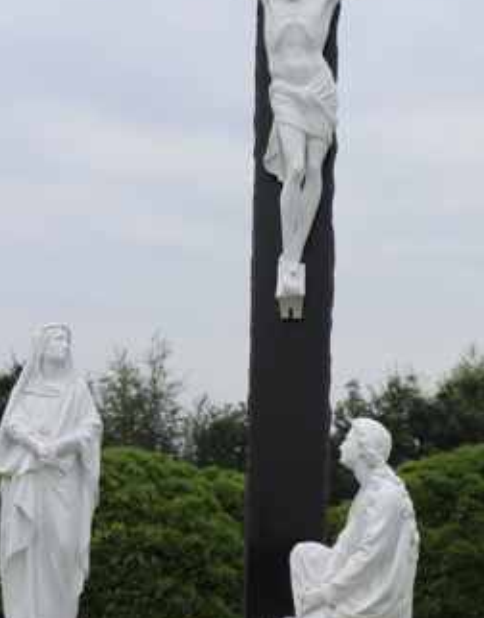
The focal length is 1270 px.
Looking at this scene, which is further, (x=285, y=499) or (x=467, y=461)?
(x=467, y=461)

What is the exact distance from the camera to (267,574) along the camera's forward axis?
7163 mm

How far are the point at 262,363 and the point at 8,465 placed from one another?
1591 millimetres

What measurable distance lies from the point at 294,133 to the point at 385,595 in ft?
8.78

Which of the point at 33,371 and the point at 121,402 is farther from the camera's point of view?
the point at 121,402

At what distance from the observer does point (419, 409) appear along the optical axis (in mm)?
21130

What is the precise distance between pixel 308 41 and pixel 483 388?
51.4ft

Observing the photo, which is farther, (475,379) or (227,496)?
(475,379)

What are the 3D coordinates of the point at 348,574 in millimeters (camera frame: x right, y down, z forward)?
(500, 1237, 6036)

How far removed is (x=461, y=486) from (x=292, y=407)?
14.1 ft

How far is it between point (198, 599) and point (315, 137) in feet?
16.9

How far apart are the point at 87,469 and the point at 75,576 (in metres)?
0.61

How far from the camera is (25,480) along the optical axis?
749 cm

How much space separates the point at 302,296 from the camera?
7.28 metres

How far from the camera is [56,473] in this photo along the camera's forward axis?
7.52m

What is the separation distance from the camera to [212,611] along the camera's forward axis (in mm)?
11016

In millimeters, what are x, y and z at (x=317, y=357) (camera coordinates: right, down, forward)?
(436, 280, 7331)

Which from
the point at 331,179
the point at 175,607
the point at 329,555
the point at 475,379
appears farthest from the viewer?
the point at 475,379

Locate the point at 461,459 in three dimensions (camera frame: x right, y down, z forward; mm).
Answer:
(1953, 1335, 11354)

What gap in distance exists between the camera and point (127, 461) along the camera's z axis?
12025 mm

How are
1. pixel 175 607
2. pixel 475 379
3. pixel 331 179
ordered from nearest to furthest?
pixel 331 179 → pixel 175 607 → pixel 475 379

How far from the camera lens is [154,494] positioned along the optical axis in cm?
1168

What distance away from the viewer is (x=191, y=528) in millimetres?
11509
